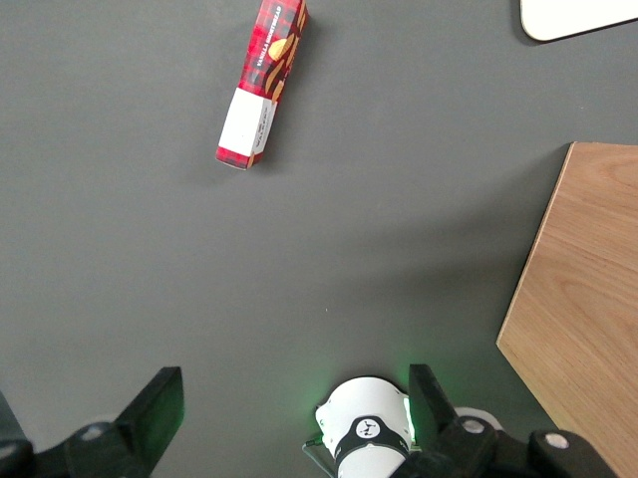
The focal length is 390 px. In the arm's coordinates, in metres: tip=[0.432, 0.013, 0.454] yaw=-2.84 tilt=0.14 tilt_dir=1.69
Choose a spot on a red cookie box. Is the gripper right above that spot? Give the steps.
Red cookie box: pixel (262, 83)
Where the gripper would land: (319, 191)
Offset right in the picture ≈ -0.064 m
Offset up in the picture ≈ 0.145 m
Picture right, in the arm's axes = (cos(yaw), sin(yaw)) = (cos(-2.84), sin(-2.84)) = (-0.955, -0.297)
Picture up, in the arm's axes = (-sin(yaw), cos(yaw)) = (0.297, -0.955)
Move = offset right × picture right + offset up × picture up = -0.064 × (-0.955, -0.297) + 0.145 × (0.297, -0.955) = (0.104, -0.119) m
Goal = tip + move = (0.432, 0.013) + (0.104, -0.119) = (0.536, -0.106) m
Length of the move = √(0.104² + (-0.119)²) = 0.158 m
Lined up (within 0.02 m)? 0.158 ≥ 0.02, so no
